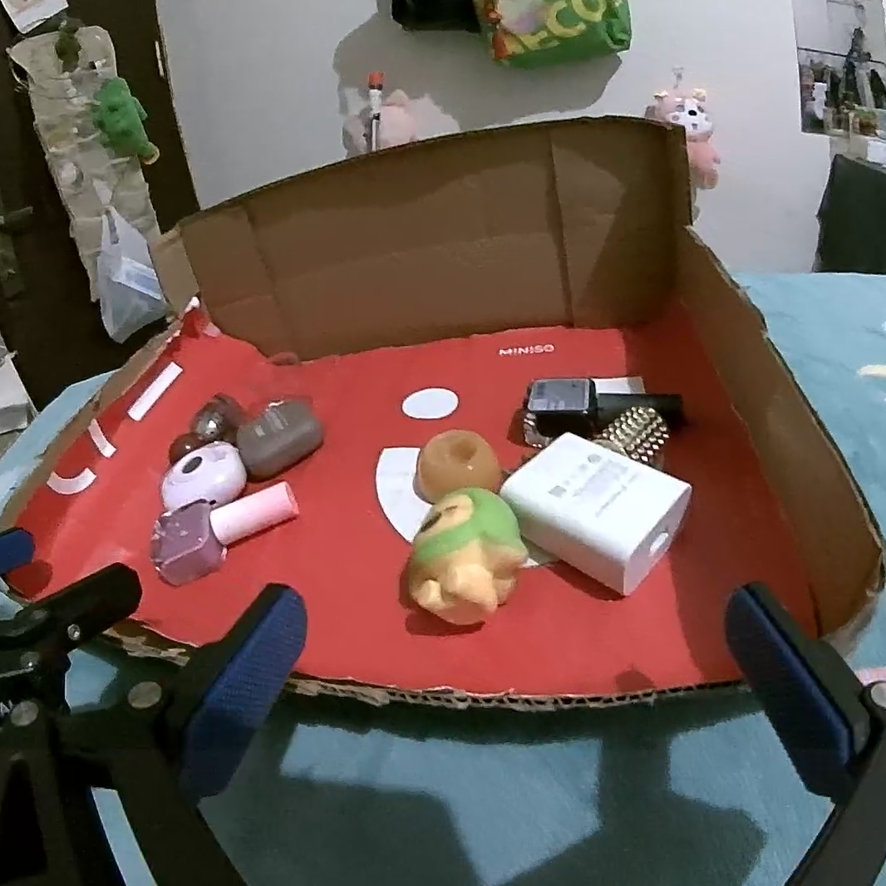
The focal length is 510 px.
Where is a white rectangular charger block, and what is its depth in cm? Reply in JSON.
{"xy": [602, 511], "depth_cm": 17.2}
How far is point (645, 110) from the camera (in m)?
1.033
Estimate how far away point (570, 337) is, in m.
0.326
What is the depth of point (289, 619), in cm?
9.9
